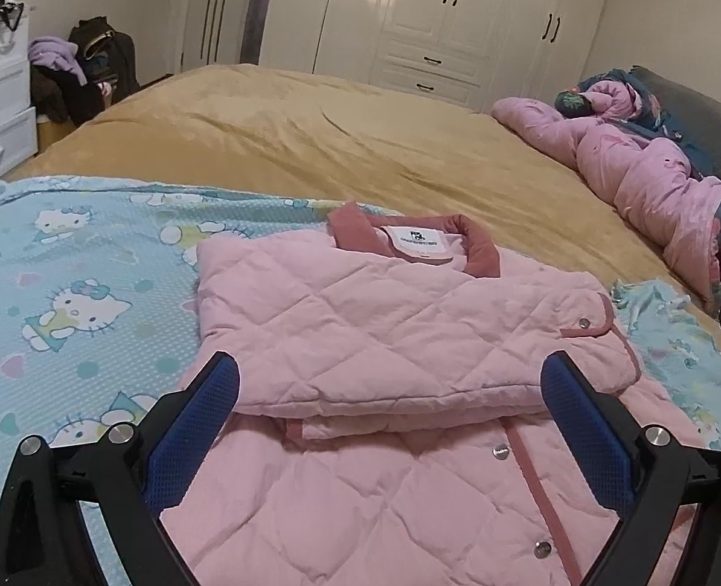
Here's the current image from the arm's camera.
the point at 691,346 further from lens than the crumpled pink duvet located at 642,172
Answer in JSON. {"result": false}
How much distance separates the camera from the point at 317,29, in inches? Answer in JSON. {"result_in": 79.1}
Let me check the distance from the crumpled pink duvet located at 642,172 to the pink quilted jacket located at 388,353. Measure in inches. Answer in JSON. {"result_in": 39.9}
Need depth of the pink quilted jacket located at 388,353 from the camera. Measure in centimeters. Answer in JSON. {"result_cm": 28.2}
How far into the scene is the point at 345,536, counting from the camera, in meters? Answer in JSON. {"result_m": 0.206}
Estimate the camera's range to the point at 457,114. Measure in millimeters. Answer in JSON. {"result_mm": 1397}
